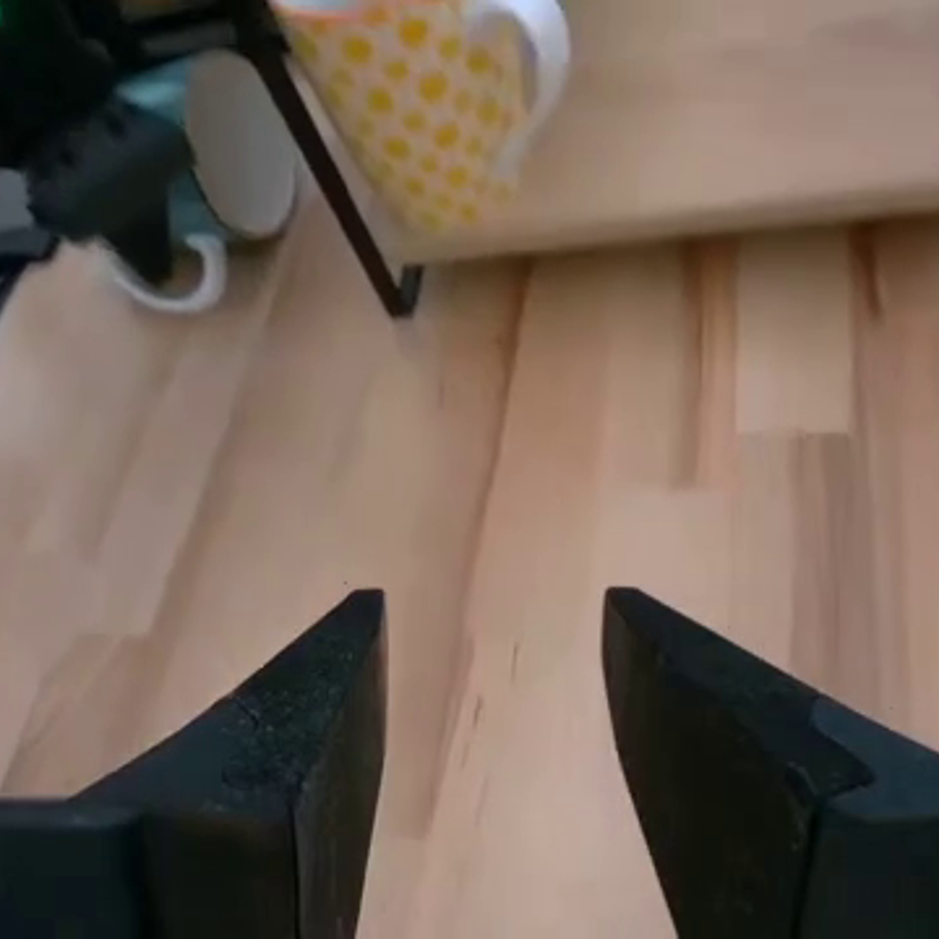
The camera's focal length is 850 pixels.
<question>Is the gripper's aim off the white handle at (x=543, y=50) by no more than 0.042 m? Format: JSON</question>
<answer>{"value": false}</answer>
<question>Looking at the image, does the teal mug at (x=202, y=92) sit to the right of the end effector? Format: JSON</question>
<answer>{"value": false}</answer>
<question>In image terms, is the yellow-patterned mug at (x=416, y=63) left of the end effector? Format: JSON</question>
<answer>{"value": true}</answer>
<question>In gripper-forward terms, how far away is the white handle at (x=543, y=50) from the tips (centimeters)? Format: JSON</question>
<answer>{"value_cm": 21.8}</answer>
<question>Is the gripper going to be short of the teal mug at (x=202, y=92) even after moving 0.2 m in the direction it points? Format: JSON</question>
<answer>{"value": true}</answer>
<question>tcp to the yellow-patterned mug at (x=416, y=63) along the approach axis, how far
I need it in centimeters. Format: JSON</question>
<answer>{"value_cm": 22.6}</answer>
